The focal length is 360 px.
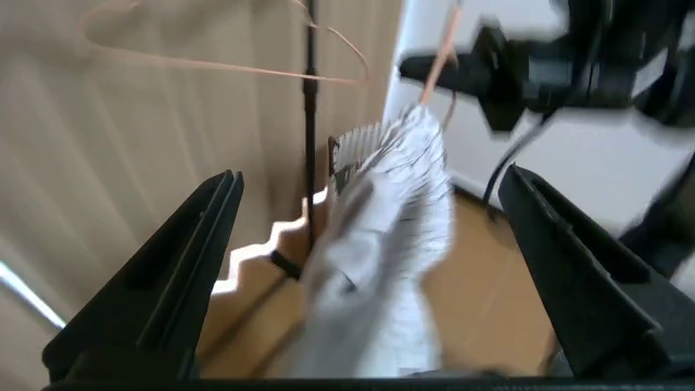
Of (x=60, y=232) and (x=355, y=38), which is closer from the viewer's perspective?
(x=60, y=232)

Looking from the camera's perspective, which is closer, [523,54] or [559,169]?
[523,54]

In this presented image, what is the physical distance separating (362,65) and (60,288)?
3.694ft

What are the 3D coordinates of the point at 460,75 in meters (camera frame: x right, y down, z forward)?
(0.112, -0.120, 0.345)

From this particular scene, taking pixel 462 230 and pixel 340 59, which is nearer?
pixel 340 59

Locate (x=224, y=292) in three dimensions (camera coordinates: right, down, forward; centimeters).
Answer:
(-44.1, 34.5, 127.7)

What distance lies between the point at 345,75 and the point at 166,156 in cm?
68.9

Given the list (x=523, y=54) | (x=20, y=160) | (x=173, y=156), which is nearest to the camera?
(x=523, y=54)

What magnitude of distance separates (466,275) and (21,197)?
1313mm

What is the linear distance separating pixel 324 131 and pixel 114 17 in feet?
2.574

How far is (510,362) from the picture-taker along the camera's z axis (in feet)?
3.811

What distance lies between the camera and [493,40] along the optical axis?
331 mm

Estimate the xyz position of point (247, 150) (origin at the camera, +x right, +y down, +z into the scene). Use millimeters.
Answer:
(-294, -140, 1051)

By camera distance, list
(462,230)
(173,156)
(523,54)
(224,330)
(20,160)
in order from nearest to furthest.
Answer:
(523,54)
(20,160)
(173,156)
(224,330)
(462,230)

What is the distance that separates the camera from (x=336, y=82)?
1239 mm

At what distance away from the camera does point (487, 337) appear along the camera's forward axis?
120.6 centimetres

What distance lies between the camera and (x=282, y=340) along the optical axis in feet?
3.879

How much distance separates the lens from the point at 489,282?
4.422ft

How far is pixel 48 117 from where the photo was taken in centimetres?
61.1

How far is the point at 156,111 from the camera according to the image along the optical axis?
0.764 m

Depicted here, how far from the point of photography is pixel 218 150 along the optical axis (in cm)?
95.6

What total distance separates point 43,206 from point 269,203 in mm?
674

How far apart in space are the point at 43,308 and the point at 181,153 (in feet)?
1.477
